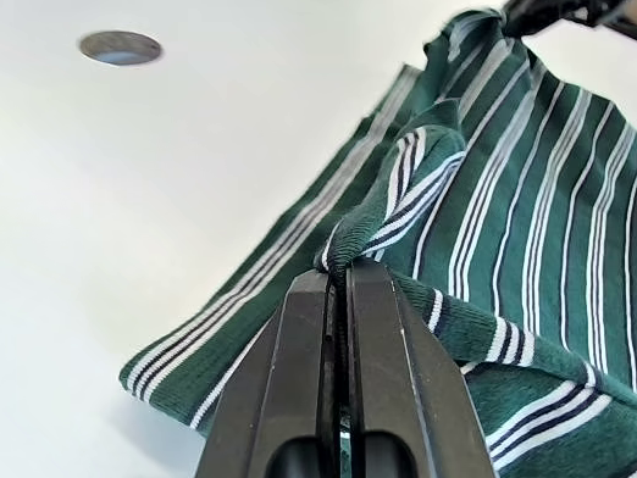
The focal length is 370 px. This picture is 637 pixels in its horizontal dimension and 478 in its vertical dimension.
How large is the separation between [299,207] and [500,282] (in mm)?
113

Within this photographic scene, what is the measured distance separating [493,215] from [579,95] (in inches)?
7.64

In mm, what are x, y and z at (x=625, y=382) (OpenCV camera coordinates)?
(147, 69, 175)

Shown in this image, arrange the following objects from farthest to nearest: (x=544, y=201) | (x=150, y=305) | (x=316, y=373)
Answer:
(x=544, y=201), (x=150, y=305), (x=316, y=373)

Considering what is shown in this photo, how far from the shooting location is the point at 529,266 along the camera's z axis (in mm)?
202

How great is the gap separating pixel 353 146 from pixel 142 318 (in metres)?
0.175

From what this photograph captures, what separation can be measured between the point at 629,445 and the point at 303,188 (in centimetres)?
18.4

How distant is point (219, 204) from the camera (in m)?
0.214

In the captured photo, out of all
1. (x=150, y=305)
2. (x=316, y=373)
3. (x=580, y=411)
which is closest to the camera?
(x=316, y=373)

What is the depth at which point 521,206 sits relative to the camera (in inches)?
8.85

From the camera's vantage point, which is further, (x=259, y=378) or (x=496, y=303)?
(x=496, y=303)

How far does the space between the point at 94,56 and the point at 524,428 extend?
354 millimetres

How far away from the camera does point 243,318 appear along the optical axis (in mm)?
136

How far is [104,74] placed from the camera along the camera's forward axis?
275 mm

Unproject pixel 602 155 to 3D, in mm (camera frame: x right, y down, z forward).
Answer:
(216, -63, 286)

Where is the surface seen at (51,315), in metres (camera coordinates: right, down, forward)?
(-0.110, 0.031, 0.150)

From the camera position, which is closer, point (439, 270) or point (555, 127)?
point (439, 270)

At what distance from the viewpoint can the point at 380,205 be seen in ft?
0.336

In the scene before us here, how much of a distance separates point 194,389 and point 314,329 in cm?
6.0

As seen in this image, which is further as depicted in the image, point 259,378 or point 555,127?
point 555,127

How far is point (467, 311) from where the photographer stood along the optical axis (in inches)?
3.98

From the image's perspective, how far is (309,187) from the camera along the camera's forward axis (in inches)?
8.93

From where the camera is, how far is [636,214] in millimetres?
251
